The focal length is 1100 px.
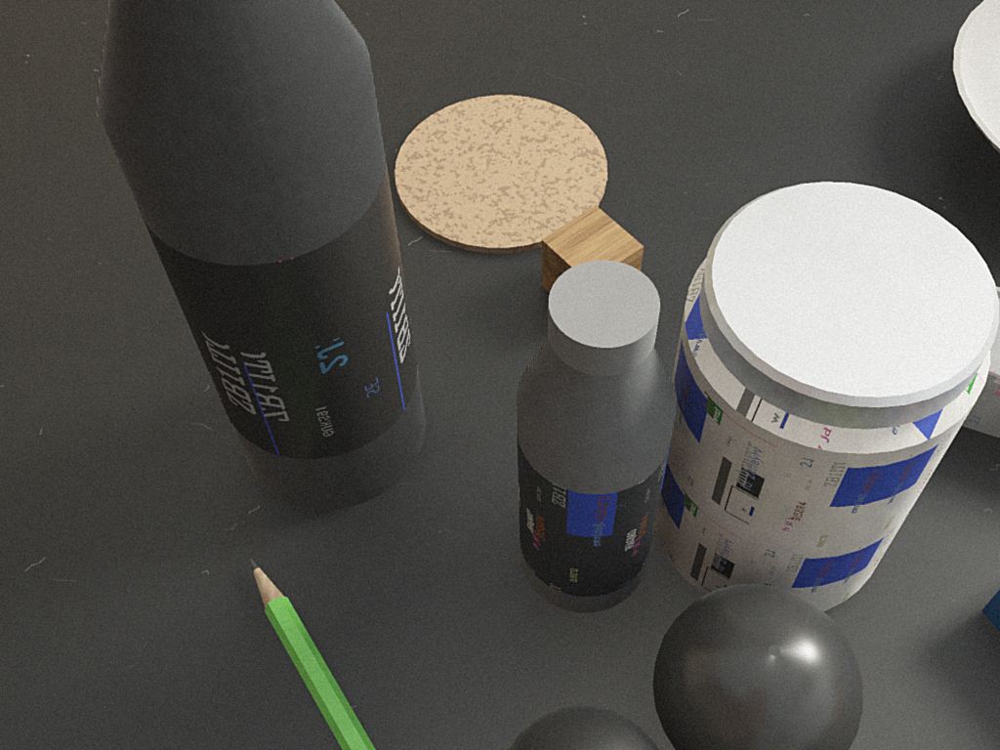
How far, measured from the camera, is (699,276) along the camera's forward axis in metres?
0.339

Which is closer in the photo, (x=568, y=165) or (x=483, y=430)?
(x=483, y=430)

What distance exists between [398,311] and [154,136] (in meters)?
0.116

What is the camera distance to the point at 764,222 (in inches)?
12.85

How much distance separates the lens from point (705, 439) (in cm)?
33.8

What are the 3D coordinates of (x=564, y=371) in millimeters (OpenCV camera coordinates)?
(18, -1, 307)

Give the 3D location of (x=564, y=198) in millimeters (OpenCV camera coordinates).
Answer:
(31, -84, 525)

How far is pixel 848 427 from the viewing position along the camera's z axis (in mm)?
300

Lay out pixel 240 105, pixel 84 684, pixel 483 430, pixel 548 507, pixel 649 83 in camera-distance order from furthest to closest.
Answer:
pixel 649 83, pixel 483 430, pixel 84 684, pixel 548 507, pixel 240 105

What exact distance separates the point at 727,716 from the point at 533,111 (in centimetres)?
33.4

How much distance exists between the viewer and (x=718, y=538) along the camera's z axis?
371mm

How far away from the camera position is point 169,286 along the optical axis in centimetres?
50.6

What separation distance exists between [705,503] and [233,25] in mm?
206

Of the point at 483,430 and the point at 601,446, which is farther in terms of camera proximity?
the point at 483,430

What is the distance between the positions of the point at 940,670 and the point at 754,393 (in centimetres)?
16.0

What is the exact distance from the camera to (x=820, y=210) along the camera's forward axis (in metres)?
0.328

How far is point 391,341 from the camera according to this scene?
0.379 meters
